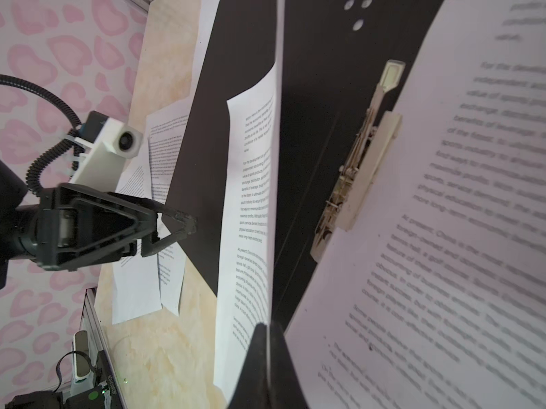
I need to know: is the spot at 155,394 nearer the camera than the spot at 238,334 is?
(A) No
(B) Yes
Answer: A
When you look at this photo, can you tell me which of the two, the spot at 358,70 or the spot at 131,92, is positioned farther away from the camera that took it?
(A) the spot at 131,92
(B) the spot at 358,70
Answer: A
Need depth of the spot at 339,107 from the camera.
(A) 17.9 cm
(B) 9.6 cm
Answer: A
